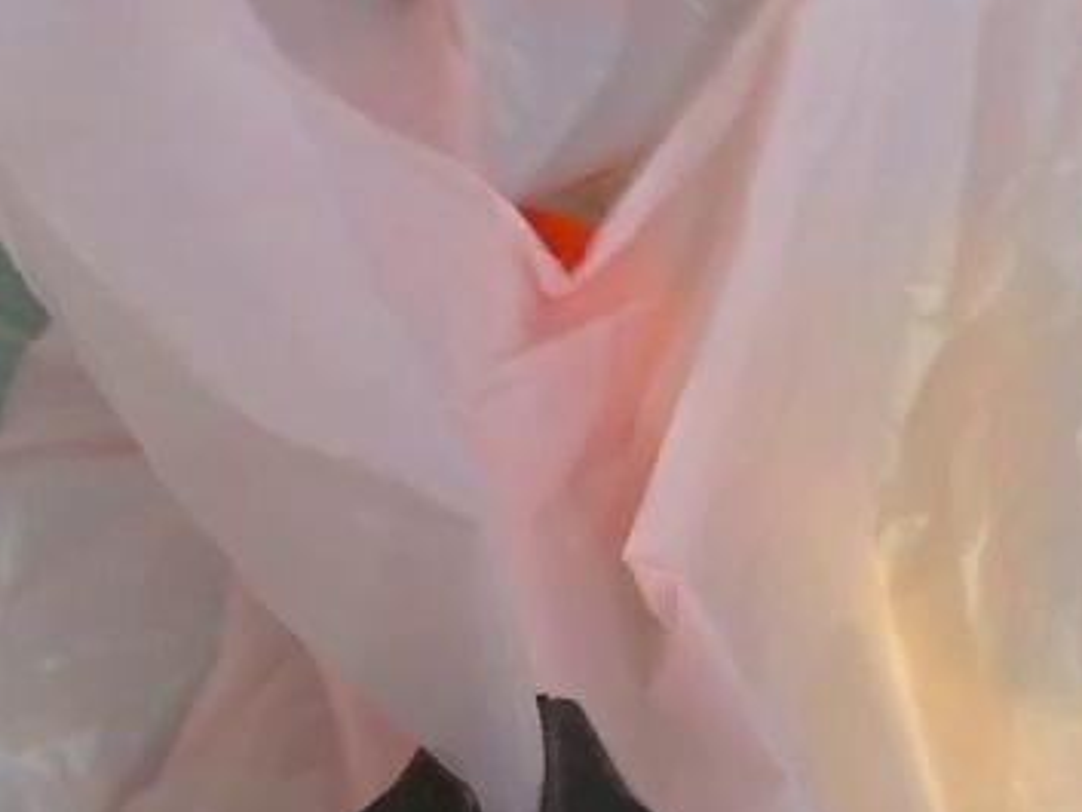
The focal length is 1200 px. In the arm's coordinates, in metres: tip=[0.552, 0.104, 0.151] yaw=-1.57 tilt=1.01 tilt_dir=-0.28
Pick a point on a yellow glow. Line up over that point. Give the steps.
Yellow glow: pixel (954, 727)
Going straight down, the gripper lands at: (295, 705)
Offset right in the picture: about 0.118 m
Offset up in the picture: about -0.004 m
Picture right, in the arm's axes = (cos(yaw), sin(yaw)) = (cos(-1.57), sin(-1.57)) = (0.001, -1.000)
Picture up, in the arm's axes = (-sin(yaw), cos(yaw)) = (1.000, 0.001)
Move = offset right * picture right + offset up * picture up = 0.118 * (0.001, -1.000) + (-0.004) * (1.000, 0.001) = (-0.004, -0.118) m
Goal = tip + move = (0.552, 0.104) + (-0.004, -0.118) = (0.548, -0.014) m
Length of the move = sqrt((-0.004)^2 + (-0.118)^2) = 0.118 m
Lined up to begin with (within 0.02 m)? 0.118 >= 0.02, so no
